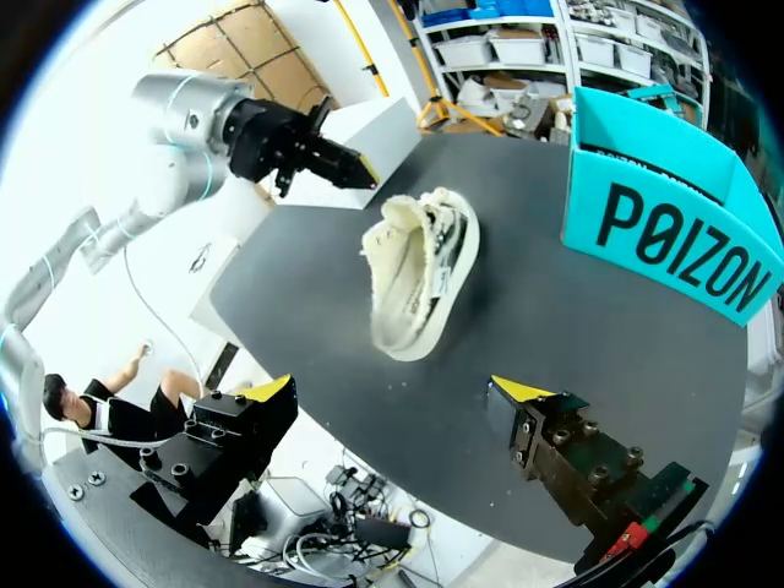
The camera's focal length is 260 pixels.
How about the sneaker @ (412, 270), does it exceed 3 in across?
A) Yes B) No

A)

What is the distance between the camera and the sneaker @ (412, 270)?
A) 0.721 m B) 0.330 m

B)

